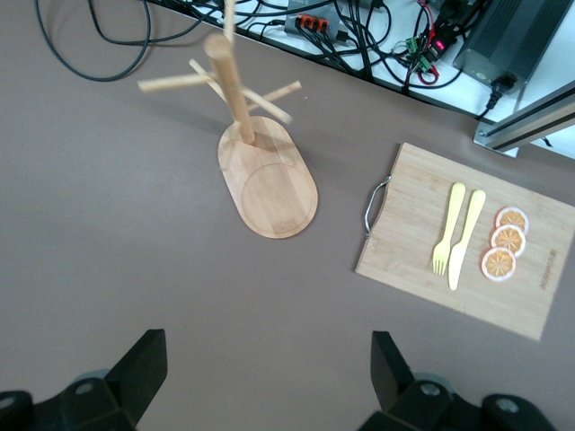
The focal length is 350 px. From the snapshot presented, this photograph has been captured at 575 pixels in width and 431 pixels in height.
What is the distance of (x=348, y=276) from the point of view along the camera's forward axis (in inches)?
23.49

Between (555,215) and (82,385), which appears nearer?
(82,385)

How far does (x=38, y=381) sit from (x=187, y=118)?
0.507m

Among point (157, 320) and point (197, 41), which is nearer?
point (157, 320)

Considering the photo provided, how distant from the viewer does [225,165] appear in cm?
59.7

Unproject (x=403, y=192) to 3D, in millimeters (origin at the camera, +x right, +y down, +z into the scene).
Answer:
(193, -46, 591)

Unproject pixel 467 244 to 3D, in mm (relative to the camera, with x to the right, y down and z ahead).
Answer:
(299, 43, 585)

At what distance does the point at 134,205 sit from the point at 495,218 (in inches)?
24.35

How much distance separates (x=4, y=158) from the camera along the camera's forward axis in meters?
0.599

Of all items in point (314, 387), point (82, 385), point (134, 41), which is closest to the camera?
point (82, 385)

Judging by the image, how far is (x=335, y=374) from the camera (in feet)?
1.916

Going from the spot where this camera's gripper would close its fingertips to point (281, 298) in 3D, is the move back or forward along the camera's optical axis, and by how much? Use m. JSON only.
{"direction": "forward", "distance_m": 0.428}

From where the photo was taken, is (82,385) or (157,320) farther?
(157,320)

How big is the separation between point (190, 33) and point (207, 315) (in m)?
0.500

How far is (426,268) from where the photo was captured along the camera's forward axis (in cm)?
58.4

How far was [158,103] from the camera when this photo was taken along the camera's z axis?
0.613 meters

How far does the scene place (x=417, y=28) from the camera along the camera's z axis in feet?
2.082

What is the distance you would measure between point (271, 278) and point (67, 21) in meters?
0.586

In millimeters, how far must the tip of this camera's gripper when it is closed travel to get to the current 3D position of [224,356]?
461

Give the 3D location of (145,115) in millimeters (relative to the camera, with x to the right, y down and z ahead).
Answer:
(-254, -183, 610)

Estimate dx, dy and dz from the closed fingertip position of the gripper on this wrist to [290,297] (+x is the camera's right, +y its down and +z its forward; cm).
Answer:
(1.1, 7.1, 42.8)

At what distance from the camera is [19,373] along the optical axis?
573 mm

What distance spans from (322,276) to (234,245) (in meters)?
0.161

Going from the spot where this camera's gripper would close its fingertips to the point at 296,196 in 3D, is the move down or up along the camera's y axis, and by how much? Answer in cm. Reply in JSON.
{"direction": "up", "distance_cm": 10.2}

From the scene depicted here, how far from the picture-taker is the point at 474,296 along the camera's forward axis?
0.582 m

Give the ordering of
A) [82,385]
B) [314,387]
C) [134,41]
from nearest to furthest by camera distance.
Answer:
[82,385] → [314,387] → [134,41]

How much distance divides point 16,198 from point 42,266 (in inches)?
4.95
